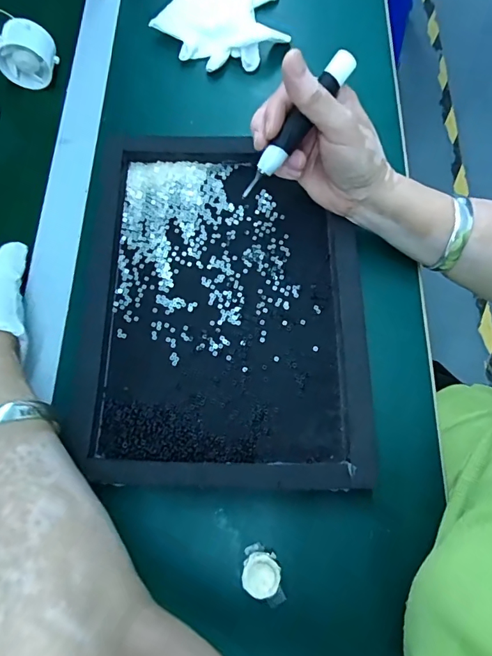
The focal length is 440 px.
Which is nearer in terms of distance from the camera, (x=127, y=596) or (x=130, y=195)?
(x=127, y=596)

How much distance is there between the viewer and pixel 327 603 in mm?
295

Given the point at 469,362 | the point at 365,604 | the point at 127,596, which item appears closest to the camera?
the point at 127,596

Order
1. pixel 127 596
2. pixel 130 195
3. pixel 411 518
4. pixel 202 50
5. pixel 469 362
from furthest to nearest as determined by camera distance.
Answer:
pixel 469 362 → pixel 202 50 → pixel 130 195 → pixel 411 518 → pixel 127 596

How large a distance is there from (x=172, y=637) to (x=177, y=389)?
16.4 cm

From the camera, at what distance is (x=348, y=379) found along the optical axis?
0.324 meters

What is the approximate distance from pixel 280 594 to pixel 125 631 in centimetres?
13.5

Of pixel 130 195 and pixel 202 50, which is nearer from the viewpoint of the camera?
pixel 130 195

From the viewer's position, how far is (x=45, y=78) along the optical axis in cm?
46.4

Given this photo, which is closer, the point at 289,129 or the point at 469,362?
the point at 289,129

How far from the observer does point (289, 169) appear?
1.117ft

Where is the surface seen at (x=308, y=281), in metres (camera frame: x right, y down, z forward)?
(0.052, -0.039, 0.363)

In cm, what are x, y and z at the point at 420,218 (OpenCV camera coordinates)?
(13.1, -8.2, 33.2)

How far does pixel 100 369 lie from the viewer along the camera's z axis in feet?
1.131

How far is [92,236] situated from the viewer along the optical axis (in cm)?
39.2

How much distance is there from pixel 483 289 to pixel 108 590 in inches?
13.28

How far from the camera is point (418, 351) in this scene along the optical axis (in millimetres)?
378

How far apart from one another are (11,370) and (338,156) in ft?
0.873

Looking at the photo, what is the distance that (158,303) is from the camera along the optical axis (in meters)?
0.360

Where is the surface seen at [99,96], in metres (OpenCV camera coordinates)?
(-0.151, -0.239, 0.455)

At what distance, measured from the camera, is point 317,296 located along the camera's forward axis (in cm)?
35.7

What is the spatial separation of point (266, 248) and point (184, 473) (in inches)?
7.57

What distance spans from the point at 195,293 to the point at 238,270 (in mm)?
41
